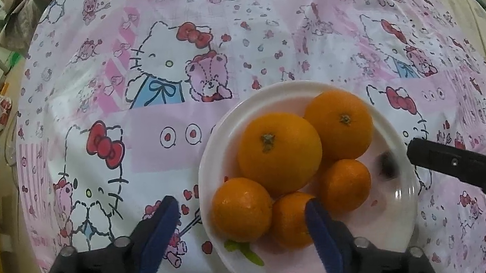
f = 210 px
I'm about to grab the small orange @ (240, 204). How wide is it?
1) 3.7 cm
2) 1.9 cm
Answer: 1
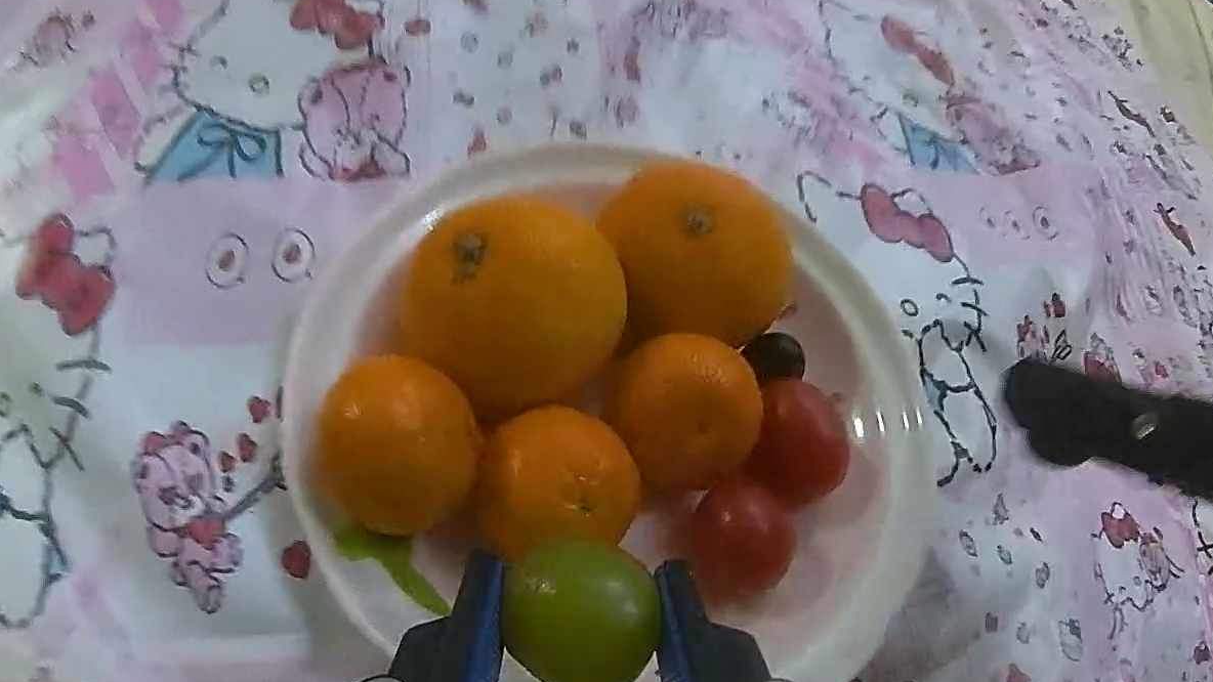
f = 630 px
I'm about to grab the red tomato @ (740, 534). How wide is it?
1) 3.1 cm
2) 1.6 cm
Answer: 1
